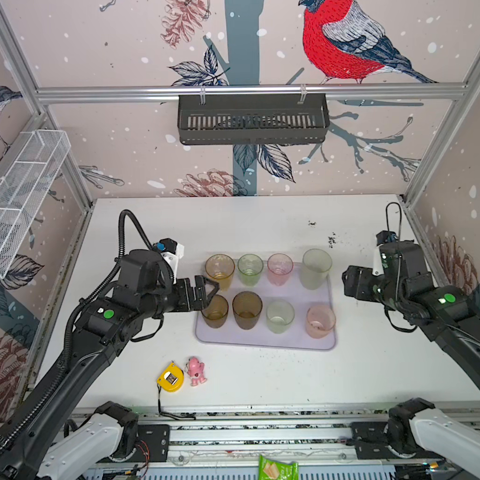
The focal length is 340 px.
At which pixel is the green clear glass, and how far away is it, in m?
(250, 266), 1.002 m
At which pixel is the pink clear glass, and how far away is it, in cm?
(280, 266), 101.9 cm
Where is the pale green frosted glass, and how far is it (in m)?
(316, 263), 0.931 m
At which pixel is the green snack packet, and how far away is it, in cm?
(270, 470), 69.6 cm
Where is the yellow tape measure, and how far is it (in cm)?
(170, 378), 81.6 cm
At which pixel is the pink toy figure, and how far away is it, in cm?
(195, 367), 83.0 cm
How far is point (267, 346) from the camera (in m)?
0.887
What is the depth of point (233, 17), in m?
0.837
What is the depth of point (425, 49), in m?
0.880
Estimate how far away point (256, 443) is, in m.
0.756
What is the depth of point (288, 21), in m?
0.849
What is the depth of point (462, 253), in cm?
97.9
